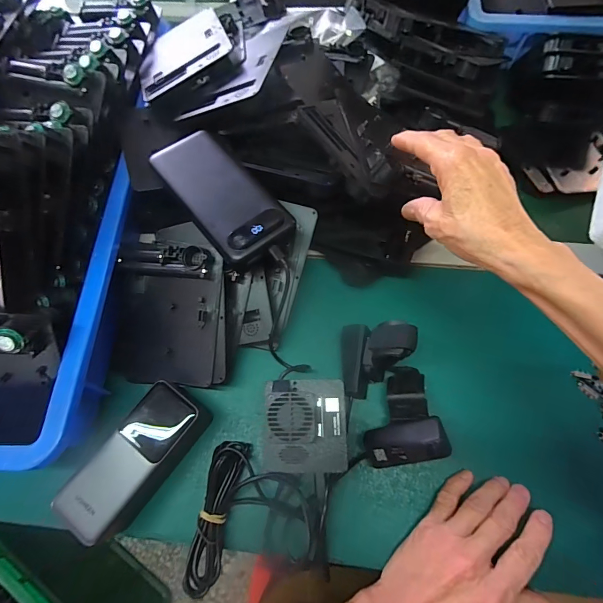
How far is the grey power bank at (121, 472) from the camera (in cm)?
31.7
